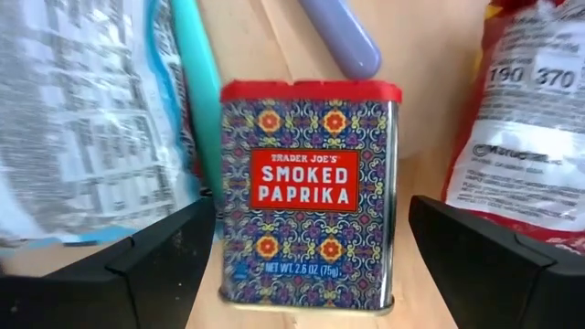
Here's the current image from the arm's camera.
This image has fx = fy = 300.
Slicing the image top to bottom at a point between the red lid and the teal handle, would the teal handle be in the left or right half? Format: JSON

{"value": "left"}

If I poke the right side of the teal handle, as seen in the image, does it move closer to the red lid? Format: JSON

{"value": "no"}

